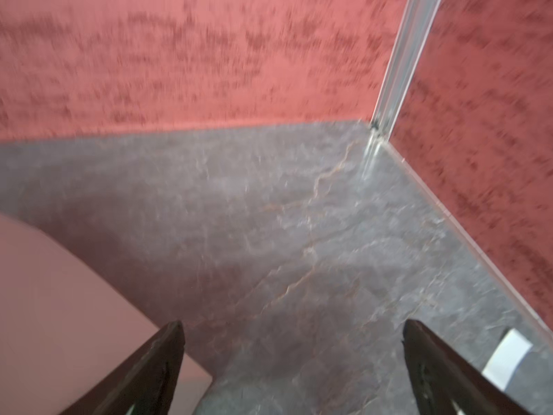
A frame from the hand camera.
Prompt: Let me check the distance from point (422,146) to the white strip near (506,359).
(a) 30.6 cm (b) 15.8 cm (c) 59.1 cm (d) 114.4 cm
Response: (a) 30.6 cm

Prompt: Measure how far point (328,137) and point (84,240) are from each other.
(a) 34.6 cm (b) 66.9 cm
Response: (a) 34.6 cm

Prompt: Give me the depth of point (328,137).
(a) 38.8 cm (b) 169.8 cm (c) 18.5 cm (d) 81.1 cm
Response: (a) 38.8 cm

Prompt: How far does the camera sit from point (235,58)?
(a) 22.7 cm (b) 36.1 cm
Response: (b) 36.1 cm

